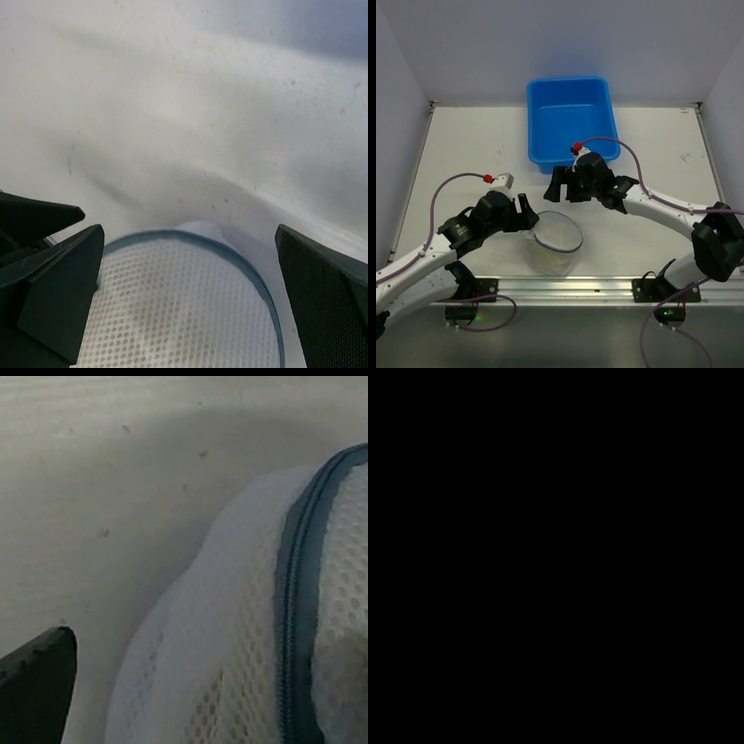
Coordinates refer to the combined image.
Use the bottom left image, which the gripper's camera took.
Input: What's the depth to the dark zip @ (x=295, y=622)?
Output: Its depth is about 6 inches.
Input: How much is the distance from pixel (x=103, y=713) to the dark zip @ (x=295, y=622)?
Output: approx 5 inches
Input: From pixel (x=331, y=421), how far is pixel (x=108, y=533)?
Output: 4 inches or so.
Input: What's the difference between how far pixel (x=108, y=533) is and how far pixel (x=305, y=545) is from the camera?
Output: Pixel (x=108, y=533) sits 3 inches further back.
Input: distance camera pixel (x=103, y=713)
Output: Looks like 10 inches.
